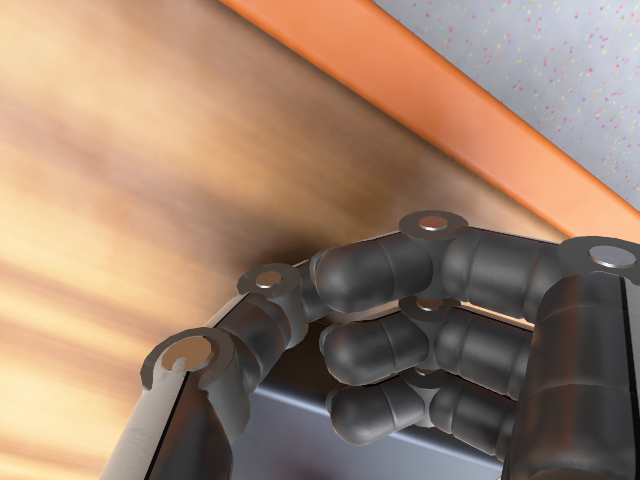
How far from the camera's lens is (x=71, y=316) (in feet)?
0.46

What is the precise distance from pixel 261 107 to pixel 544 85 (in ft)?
3.54

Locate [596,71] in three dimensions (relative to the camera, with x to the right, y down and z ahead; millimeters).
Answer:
(679, -414, 952)

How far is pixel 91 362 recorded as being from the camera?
0.15m

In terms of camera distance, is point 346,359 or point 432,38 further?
point 432,38

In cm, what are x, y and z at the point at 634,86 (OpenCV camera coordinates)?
(79.5, -38.8, 98.0)

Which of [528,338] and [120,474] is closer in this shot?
[120,474]

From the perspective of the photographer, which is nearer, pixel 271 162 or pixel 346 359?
pixel 346 359

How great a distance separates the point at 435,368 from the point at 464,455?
2.38 inches

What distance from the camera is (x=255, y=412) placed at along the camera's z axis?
0.12 m

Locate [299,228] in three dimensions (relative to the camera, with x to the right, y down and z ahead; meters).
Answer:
(-0.007, -0.004, 0.130)

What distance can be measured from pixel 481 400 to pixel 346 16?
103 millimetres

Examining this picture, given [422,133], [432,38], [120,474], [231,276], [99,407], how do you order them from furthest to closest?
[432,38], [99,407], [231,276], [422,133], [120,474]

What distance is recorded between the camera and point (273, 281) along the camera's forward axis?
113 millimetres

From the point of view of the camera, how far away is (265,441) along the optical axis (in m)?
0.12

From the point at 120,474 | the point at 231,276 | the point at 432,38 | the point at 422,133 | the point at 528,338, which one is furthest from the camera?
the point at 432,38

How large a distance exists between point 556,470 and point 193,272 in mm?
117

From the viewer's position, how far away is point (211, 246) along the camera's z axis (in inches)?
5.13

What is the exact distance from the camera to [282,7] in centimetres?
9.3

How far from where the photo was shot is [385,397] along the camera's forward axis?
106 millimetres

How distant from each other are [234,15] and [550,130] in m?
1.14

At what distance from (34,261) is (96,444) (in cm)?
10.2

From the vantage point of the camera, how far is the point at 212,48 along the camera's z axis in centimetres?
10.0
